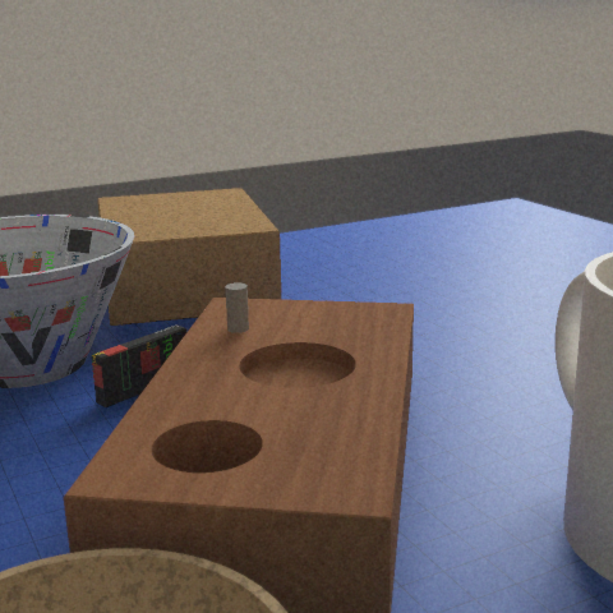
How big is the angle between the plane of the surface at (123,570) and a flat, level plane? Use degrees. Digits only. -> 69
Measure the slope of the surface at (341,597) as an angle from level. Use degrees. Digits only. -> 90
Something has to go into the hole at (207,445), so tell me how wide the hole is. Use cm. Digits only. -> 3.7
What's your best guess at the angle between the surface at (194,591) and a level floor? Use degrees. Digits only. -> 59
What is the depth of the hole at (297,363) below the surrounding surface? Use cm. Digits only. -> 0.7
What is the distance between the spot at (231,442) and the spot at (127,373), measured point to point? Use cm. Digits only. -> 11.8
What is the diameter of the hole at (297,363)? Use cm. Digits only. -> 4.7
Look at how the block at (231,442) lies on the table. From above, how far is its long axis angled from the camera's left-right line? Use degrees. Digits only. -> 82
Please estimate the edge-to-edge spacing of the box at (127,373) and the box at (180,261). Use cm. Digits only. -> 7.6
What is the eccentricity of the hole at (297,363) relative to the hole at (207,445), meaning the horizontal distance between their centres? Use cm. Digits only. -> 7.4
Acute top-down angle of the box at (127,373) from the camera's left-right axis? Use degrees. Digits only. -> 48
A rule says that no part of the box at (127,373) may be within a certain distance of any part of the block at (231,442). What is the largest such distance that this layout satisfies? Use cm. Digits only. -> 1.2
